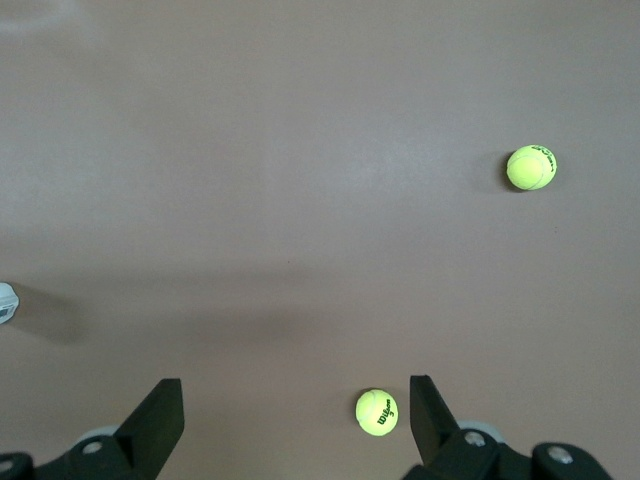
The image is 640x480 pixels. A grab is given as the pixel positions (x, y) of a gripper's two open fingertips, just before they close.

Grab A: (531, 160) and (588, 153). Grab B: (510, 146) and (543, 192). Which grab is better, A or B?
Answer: B

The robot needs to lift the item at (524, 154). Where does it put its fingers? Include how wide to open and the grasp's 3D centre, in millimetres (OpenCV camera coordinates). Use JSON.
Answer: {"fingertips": [[523, 140], [531, 196]], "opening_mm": 85, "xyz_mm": [312, -111, 584]}

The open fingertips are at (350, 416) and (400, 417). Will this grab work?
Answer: Yes

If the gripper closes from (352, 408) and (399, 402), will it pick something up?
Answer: Yes

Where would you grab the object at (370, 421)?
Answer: [[350, 413], [402, 404]]

